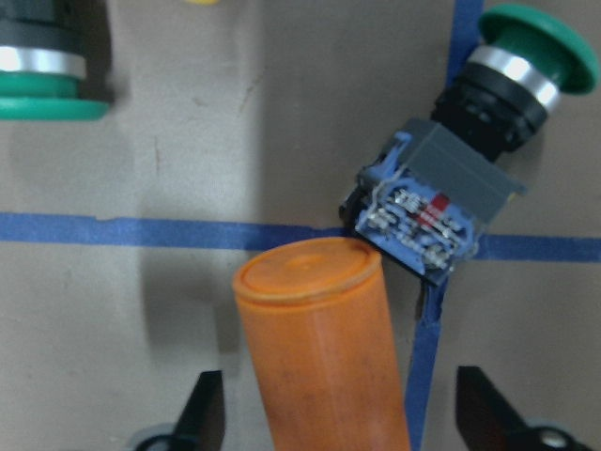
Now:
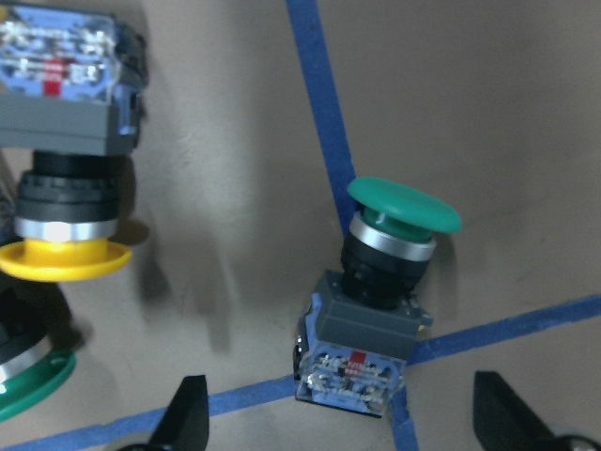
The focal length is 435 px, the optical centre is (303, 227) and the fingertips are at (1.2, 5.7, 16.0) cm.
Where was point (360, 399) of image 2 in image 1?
[421, 257]
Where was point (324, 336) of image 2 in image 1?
[416, 163]
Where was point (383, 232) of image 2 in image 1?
[519, 60]
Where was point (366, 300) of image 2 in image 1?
[470, 140]
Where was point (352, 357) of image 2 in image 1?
[434, 200]
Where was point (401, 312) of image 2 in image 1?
[501, 166]
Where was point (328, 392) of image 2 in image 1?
[391, 237]
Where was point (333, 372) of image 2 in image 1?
[407, 212]
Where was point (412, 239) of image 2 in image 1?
[550, 75]
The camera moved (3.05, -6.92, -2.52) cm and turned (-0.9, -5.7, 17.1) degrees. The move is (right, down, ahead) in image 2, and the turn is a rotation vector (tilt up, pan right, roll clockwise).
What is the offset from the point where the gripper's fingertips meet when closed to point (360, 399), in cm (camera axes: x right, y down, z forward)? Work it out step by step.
In image 1: (421, 257)
Lens distortion: small
Without the rotation = (421, 257) rotated by (0.9, 5.7, -17.1) degrees = (471, 207)
Shift in y = 207 - 399 = -192 px
Pixels from centre = 207 - 227 = -20 px
Depth = (focal length * move down - pixels from centre * move ahead) / shift = (435 * (-6.92) - (-20) * (-2.52)) / (-192) = (-3010.2 - 50.4) / (-192) = -3060.6 / (-192) = 15.9 cm
Right of the camera = (x - centre x) * depth / focal length = (360 - 303) * 15.9 / 435 = 2.1 cm
Down from the camera = (y - centre y) * depth / focal length = (399 - 227) * 15.9 / 435 = 6.3 cm
Offset = (right, down, depth) - fingertips = (2.1, 6.3, 15.9) - (1.2, 5.7, 16.0) = (0.9, 0.6, -0.1) cm
Would the fingertips close on that exact spot? yes
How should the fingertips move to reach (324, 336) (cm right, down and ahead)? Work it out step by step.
In image 1: (416, 163)
Lens distortion: small
Without the rotation = (416, 163) rotated by (0.9, 5.7, -17.1) degrees = (437, 116)
Shift in y = 116 - 336 = -220 px
Pixels from centre = 116 - 227 = -111 px
Depth = (focal length * move down - pixels from centre * move ahead) / shift = (435 * (-6.92) - (-111) * (-2.52)) / (-220) = (-3010.2 - 279.72) / (-220) = -3289.92 / (-220) = 15.0 cm
Right of the camera = (x - centre x) * depth / focal length = (324 - 303) * 15.0 / 435 = 0.7 cm
Down from the camera = (y - centre y) * depth / focal length = (336 - 227) * 15.0 / 435 = 3.8 cm
Offset = (right, down, depth) - fingertips = (0.7, 3.8, 15.0) - (1.2, 5.7, 16.0) = (-0.5, -1.9, -1.0) cm
Would the fingertips close on that exact spot? no
